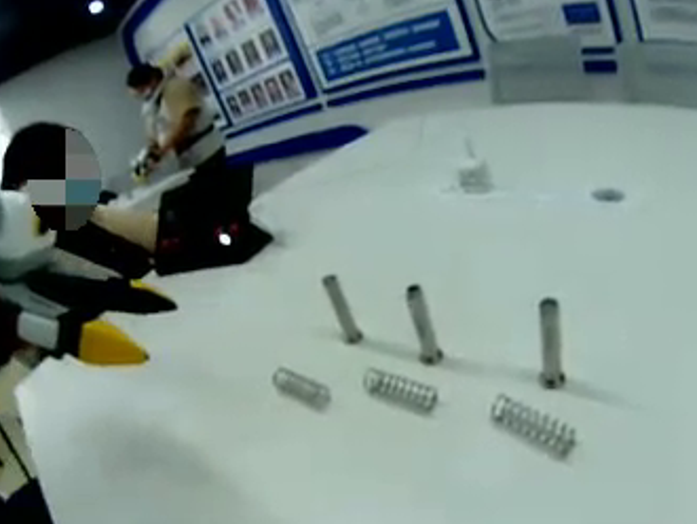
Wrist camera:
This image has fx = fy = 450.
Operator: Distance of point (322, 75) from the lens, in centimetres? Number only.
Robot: 280.7
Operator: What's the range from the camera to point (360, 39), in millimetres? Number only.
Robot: 2470
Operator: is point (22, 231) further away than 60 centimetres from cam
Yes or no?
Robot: No.
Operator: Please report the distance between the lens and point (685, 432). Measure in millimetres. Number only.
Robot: 175
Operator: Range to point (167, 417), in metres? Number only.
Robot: 0.346
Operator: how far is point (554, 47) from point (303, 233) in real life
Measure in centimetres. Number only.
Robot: 165.8
